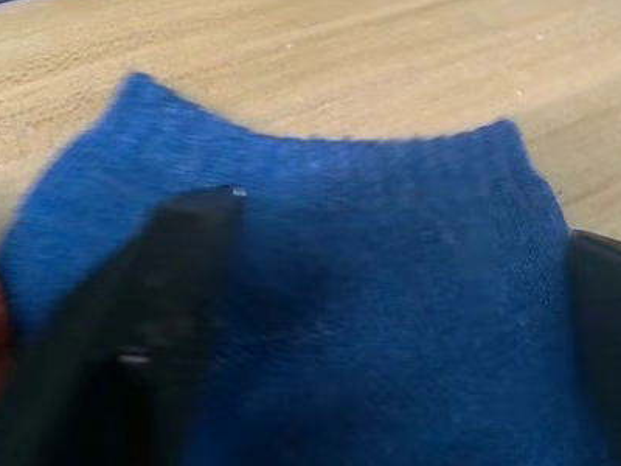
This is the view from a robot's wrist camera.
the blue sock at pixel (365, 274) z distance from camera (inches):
4.1
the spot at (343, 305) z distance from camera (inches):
4.0
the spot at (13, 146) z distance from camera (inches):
5.1
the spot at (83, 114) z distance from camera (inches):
5.2
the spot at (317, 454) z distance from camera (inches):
3.7
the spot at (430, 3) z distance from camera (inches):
6.0
